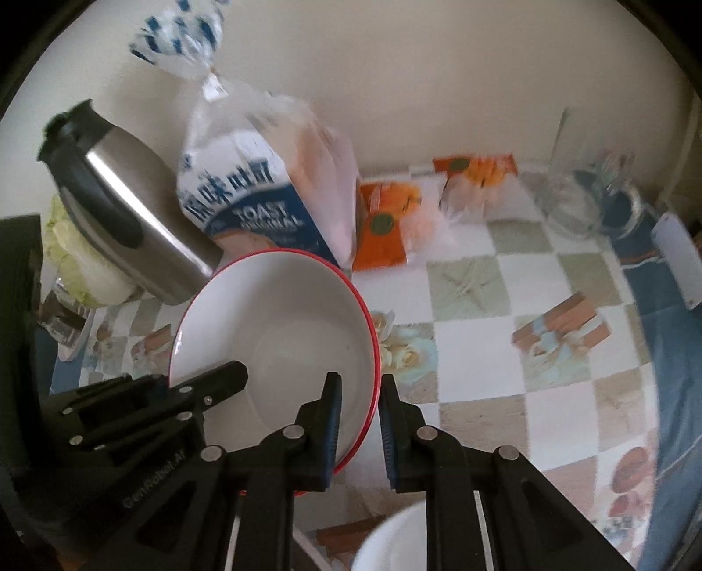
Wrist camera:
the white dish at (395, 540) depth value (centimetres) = 11.1
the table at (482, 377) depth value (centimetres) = 17.6
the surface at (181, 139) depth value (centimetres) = 23.9
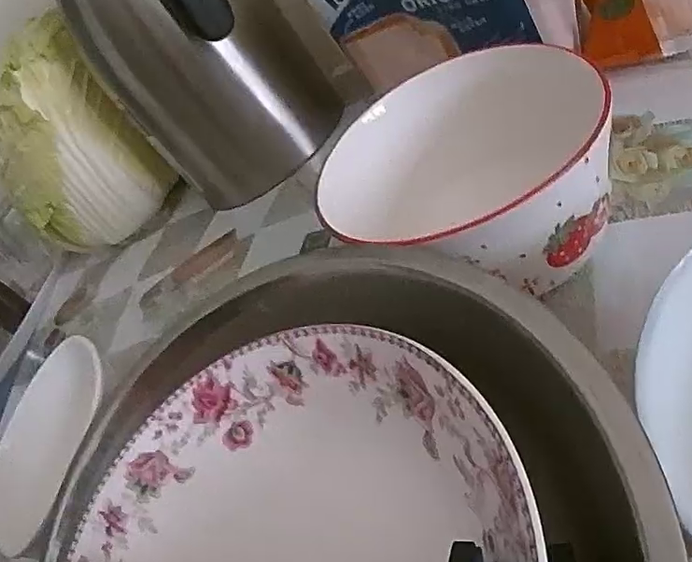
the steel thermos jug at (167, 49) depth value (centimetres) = 33.6
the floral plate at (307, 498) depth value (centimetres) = 16.9
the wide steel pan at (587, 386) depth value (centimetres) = 11.3
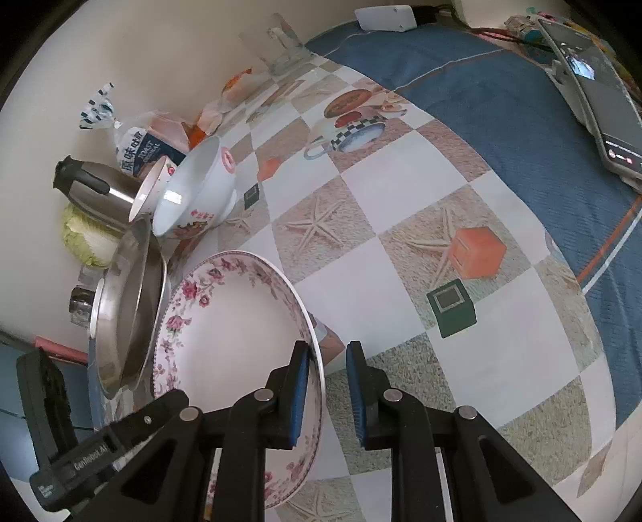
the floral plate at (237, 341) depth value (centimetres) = 16.8
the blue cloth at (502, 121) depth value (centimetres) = 11.3
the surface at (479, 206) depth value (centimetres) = 11.3
